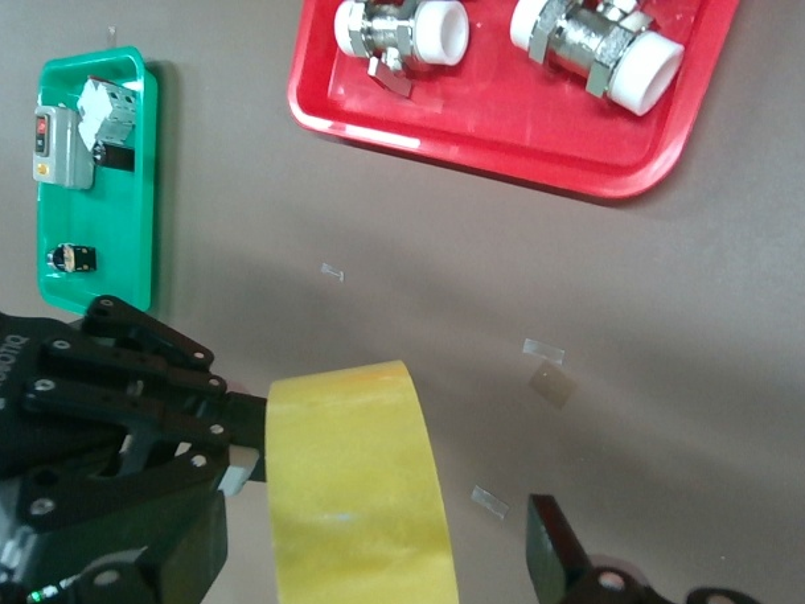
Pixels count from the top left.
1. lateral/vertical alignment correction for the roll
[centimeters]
That's 0.5 cm to the left and 0.0 cm down.
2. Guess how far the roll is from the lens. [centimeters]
Looks like 16.2 cm.
